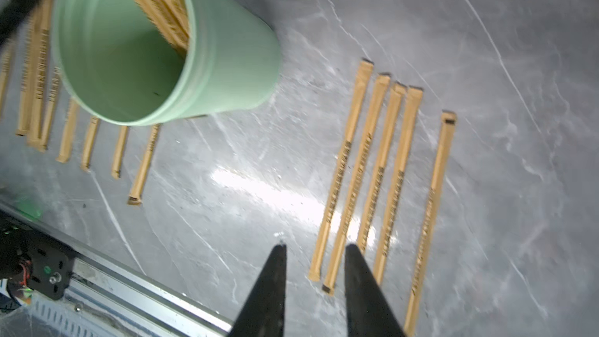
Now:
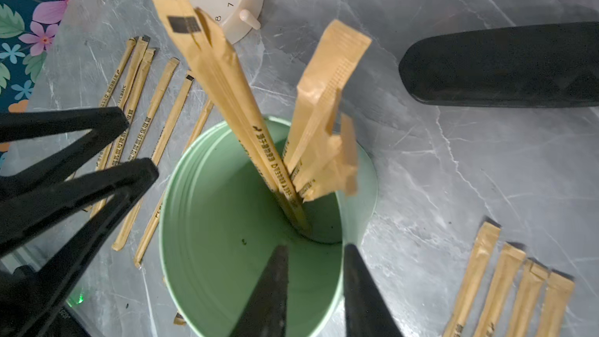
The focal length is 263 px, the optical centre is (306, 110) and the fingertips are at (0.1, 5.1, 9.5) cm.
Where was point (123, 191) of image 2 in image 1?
[6, 1]
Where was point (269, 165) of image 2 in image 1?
out of view
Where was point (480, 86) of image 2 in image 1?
out of view
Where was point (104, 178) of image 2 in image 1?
out of view
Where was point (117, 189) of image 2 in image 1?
out of view
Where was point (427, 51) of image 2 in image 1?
out of view
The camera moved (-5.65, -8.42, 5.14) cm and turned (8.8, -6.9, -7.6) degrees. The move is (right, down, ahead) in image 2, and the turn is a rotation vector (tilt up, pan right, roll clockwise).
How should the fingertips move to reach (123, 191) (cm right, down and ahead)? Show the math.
In image 1: (6, 1)
Lens distortion: small, but non-square pixels can throw off triangulation
Depth by eye: about 11.5 cm
Right of the camera: about -8.1 cm
Down from the camera: about 3.3 cm
Offset = (right, down, depth) - fingertips = (-8.1, 3.3, 11.5) - (0.1, 5.1, 9.5) = (-8.2, -1.8, 2.0) cm
Is that point where the fingertips would close? no
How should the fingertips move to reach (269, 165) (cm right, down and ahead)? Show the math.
In image 1: out of view, so can't triangulate
Depth by eye: about 14.1 cm
Right of the camera = (x - centre x) * depth / focal length = (269 - 306) * 14.1 / 263 = -2.0 cm
Down from the camera = (y - centre y) * depth / focal length = (165 - 110) * 14.1 / 263 = 2.9 cm
Offset = (right, down, depth) - fingertips = (-2.0, 2.9, 14.1) - (0.1, 5.1, 9.5) = (-2.1, -2.2, 4.6) cm
Is that point where the fingertips would close? no
